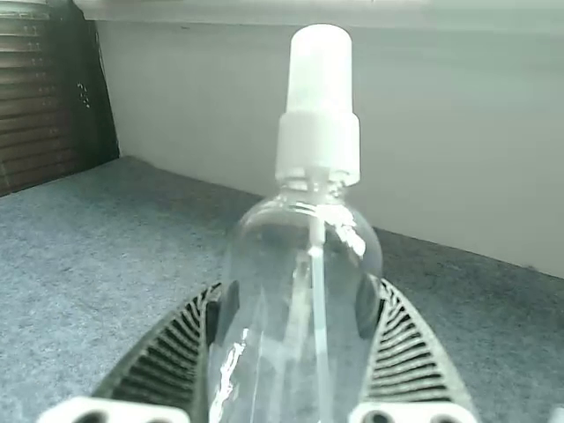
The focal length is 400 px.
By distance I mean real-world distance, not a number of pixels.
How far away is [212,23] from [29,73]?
0.301 m

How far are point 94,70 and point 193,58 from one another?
216 millimetres

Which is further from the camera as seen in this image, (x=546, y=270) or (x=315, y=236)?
(x=546, y=270)

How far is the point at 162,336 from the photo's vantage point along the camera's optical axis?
0.317 ft

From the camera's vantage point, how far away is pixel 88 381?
1.014 feet

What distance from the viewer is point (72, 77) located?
0.653m

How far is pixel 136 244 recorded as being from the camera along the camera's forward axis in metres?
0.487

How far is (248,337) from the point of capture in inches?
4.23

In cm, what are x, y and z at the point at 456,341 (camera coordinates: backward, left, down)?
(-34.7, -14.3, 11.3)

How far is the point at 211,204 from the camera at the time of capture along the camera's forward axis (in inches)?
22.96

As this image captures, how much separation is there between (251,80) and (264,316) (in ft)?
1.591

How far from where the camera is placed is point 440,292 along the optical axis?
1.335 ft

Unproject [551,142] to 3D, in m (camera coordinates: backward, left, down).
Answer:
(-0.390, -0.253, -0.068)

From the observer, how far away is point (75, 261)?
45.5cm

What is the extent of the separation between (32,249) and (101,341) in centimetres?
20.8

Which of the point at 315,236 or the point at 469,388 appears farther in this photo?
the point at 469,388

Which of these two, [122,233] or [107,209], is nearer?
[122,233]

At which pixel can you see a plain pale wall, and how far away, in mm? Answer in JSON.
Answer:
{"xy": [467, 122], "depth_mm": 423}
